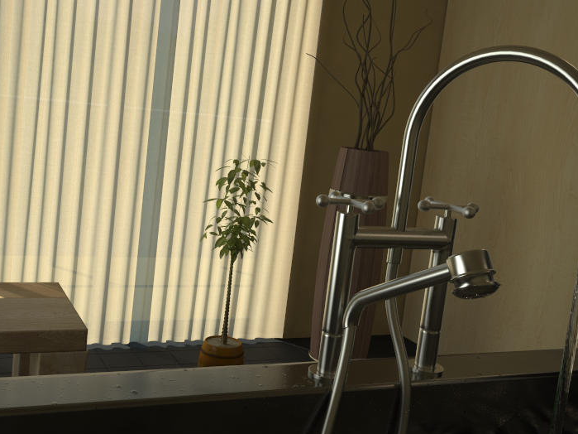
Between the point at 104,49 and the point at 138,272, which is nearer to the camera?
the point at 104,49

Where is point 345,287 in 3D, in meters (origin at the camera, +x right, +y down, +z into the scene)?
(0.07, 0.09, 0.98)

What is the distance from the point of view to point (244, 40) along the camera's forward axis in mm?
3116

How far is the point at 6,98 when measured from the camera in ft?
8.99

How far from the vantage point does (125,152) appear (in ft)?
9.74

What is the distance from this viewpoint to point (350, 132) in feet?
11.5

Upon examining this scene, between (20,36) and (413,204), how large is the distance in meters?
2.04

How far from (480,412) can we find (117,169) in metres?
2.17

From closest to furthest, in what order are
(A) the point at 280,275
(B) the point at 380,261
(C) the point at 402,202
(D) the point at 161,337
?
(C) the point at 402,202 < (B) the point at 380,261 < (D) the point at 161,337 < (A) the point at 280,275

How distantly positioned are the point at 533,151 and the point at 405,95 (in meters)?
0.74

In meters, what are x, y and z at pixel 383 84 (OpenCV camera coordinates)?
(0.35, -0.50, 2.78)

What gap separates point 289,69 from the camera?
324 cm

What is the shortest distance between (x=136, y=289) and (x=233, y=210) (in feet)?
2.46

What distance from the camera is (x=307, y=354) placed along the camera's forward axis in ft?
11.0

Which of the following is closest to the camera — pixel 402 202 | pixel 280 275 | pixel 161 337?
pixel 402 202

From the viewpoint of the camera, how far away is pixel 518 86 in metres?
3.18

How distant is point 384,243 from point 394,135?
2.68 metres

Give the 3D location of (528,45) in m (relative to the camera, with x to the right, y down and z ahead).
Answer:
(1.00, -0.72, 3.14)

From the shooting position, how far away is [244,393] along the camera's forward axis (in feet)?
2.99

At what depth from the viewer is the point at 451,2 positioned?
11.8 feet

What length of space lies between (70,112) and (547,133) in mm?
1915

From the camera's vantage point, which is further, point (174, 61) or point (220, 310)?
point (220, 310)

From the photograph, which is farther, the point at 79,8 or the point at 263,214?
the point at 263,214
